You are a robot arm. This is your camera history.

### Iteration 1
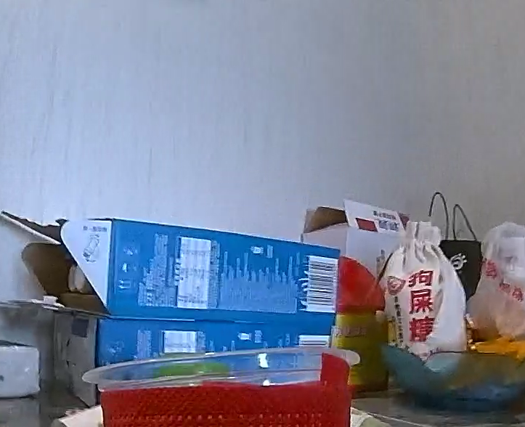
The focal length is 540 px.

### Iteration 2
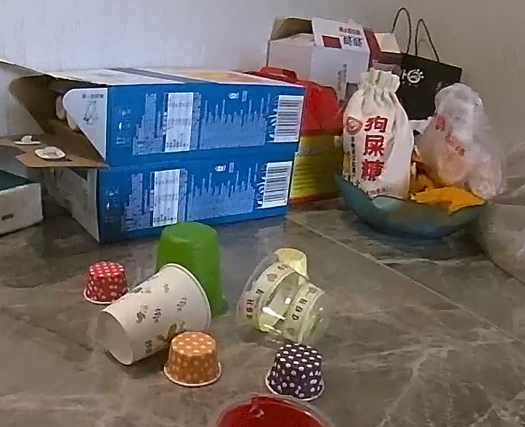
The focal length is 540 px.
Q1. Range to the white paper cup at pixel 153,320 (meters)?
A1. 0.427

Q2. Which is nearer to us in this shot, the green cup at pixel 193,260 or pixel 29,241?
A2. green cup at pixel 193,260

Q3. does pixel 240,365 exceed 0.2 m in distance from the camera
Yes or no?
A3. Yes

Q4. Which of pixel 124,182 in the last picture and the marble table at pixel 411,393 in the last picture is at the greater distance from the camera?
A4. pixel 124,182 in the last picture

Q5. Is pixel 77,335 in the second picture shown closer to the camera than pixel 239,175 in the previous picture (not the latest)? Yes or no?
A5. Yes

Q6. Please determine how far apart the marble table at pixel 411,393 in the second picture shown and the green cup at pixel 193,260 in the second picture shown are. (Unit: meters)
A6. 0.232

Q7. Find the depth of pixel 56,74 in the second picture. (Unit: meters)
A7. 0.697

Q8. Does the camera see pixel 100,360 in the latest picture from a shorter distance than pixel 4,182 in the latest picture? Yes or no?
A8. Yes

